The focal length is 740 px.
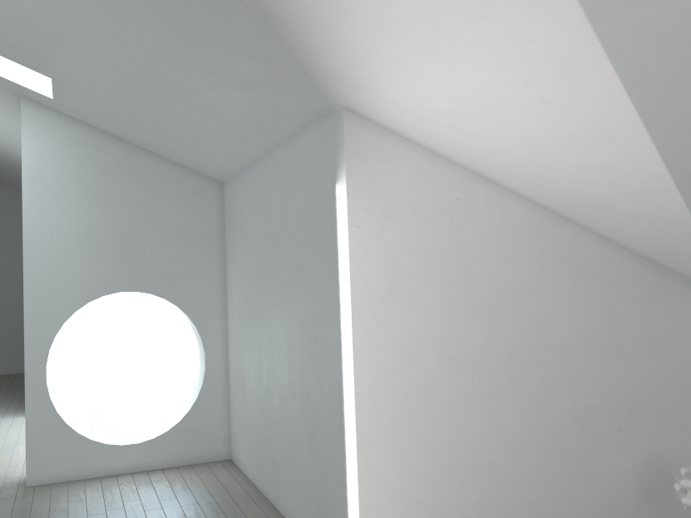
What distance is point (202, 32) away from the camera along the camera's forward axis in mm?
3683

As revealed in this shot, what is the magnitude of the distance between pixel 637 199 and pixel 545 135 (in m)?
0.72

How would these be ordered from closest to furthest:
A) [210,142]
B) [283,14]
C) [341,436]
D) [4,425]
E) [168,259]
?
[283,14] → [341,436] → [210,142] → [168,259] → [4,425]

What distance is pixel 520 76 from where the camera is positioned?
294cm

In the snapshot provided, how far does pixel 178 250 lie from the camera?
6.94 metres

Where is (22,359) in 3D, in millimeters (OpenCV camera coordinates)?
(-6303, 1960, 14746)

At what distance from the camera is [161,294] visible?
6882mm

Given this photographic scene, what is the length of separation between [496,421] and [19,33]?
12.6ft

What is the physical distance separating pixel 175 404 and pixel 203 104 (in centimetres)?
635

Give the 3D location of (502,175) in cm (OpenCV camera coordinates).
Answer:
(89, -47, 414)

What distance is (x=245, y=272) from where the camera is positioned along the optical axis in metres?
6.28

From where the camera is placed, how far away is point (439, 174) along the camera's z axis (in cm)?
416

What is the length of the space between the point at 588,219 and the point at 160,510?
3.73m

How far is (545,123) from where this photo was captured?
10.8ft

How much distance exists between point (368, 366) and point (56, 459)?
3842 millimetres

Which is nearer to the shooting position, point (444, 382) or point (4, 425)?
point (444, 382)

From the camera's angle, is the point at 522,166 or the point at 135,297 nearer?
the point at 522,166

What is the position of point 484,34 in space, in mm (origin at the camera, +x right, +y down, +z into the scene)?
(522, -844, 2723)

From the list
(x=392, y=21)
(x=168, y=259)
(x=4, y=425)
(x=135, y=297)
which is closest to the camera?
(x=392, y=21)

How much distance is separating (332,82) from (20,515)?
416 centimetres

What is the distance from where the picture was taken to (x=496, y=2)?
2.49 metres

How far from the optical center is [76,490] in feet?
20.5

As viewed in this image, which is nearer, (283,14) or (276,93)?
(283,14)
